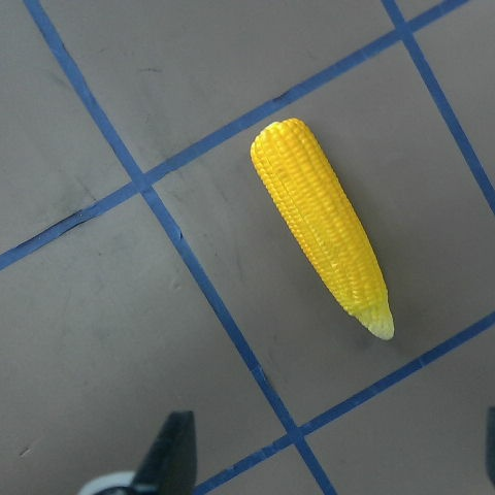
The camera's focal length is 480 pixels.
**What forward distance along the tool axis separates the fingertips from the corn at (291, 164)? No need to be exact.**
about 19 cm

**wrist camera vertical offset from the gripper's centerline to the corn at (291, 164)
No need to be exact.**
up: 10 cm

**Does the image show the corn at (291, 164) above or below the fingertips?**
above

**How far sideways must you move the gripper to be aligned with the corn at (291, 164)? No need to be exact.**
left: 2 cm

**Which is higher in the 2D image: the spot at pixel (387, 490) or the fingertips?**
the fingertips

